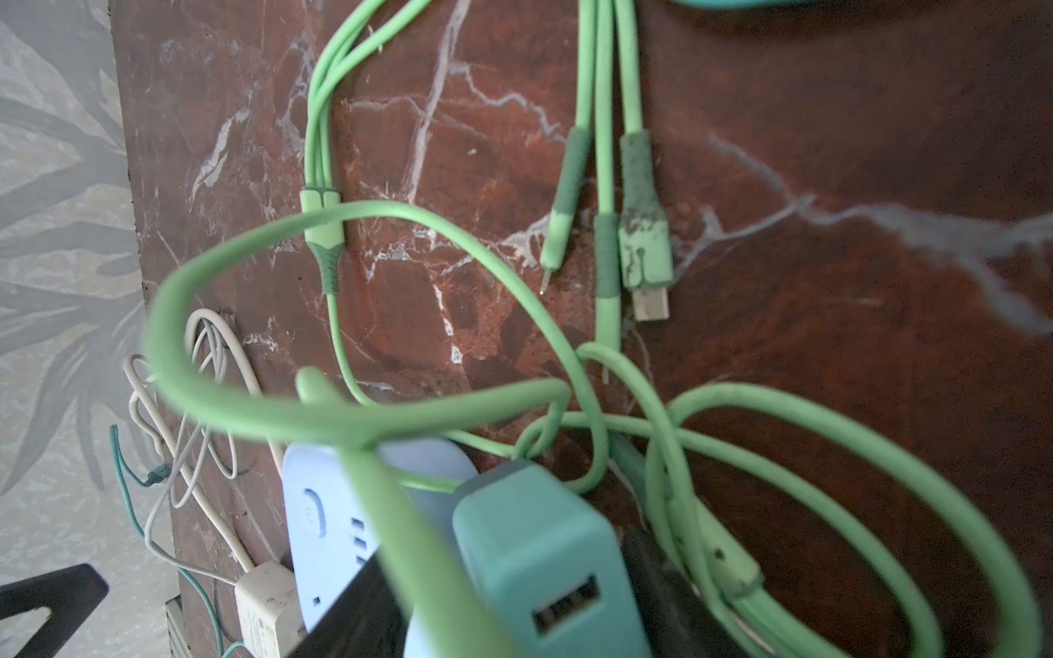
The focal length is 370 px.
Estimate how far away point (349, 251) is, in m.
0.161
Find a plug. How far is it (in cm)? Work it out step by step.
Location: (645, 245)
Edges: (619, 228), (668, 223)
Apparent size = sqrt((668 - 619)^2 + (228 - 223)^2) = 49 px
Real size ≈ 1.0 cm
Distance from the camera = focal length * real size / apparent size = 370 * 1.0 / 49 = 7.6 cm
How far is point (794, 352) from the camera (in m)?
0.075
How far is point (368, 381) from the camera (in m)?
0.164
